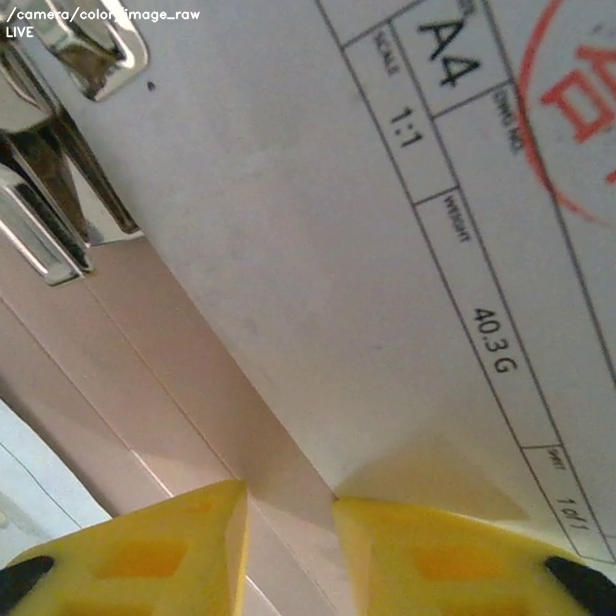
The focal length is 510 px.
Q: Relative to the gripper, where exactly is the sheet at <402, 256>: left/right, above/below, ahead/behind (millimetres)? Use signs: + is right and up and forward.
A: 10, 55, -19
